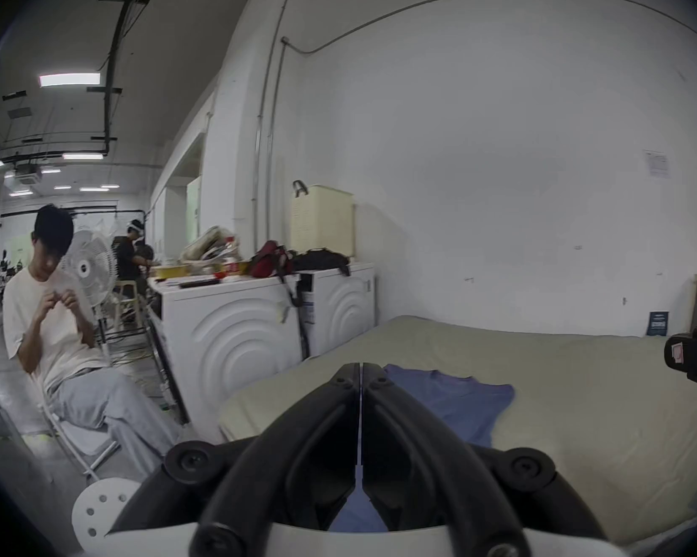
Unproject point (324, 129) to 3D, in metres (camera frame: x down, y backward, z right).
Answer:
(-1.322, -1.860, -0.237)

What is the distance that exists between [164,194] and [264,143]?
3361 mm

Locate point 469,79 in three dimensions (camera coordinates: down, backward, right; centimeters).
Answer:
(-130.2, -105.9, 77.4)

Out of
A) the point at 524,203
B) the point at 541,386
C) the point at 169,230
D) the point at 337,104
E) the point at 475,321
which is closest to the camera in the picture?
the point at 541,386

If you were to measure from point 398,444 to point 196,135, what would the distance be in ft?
11.220

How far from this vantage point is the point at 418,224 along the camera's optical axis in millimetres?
1446

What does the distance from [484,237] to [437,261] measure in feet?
1.050

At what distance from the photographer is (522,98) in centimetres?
88.9

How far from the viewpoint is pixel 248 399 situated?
2.072 feet

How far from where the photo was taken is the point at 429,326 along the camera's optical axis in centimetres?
126.8

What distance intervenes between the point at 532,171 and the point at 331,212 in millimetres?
1236

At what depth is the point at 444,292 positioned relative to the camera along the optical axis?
4.538 feet

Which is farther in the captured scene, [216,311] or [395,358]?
[395,358]

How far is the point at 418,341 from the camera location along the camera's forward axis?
1.073m

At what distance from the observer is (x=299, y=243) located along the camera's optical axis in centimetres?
146.7

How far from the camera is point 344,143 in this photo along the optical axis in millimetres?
1739

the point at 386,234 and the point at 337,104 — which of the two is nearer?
the point at 386,234

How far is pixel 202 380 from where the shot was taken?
666 millimetres

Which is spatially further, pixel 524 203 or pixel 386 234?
pixel 386 234

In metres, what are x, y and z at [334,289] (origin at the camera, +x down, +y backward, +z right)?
(0.056, -1.206, -0.073)

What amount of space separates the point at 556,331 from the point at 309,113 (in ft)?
8.695

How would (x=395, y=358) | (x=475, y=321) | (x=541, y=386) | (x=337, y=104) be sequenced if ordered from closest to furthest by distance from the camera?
(x=541, y=386) < (x=395, y=358) < (x=475, y=321) < (x=337, y=104)

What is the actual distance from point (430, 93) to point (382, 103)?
39.2 centimetres
